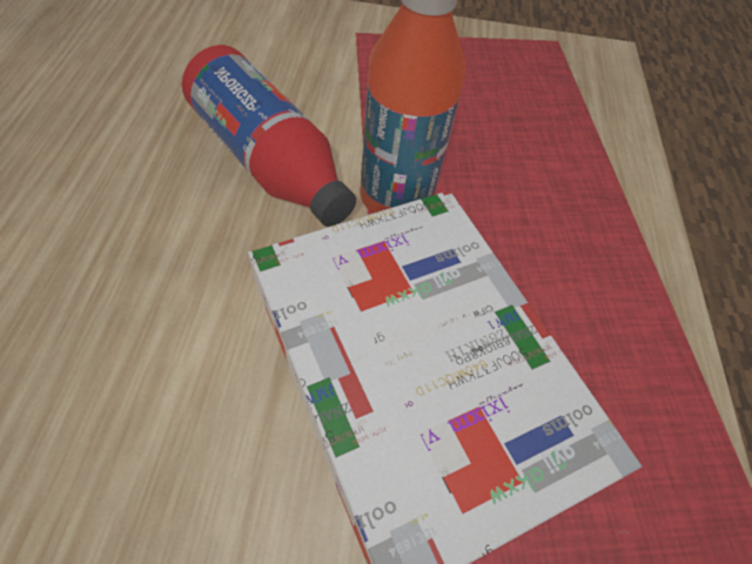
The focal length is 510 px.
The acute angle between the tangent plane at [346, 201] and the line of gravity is 0 deg.
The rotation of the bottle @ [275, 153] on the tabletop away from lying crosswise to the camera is 51 deg.
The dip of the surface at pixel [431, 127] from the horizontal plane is 90 deg.
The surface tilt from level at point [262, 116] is 16 deg.
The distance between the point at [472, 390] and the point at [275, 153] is 19.7 cm.
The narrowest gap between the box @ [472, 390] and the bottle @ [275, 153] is 1.1 cm.
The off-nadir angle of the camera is 33 deg.
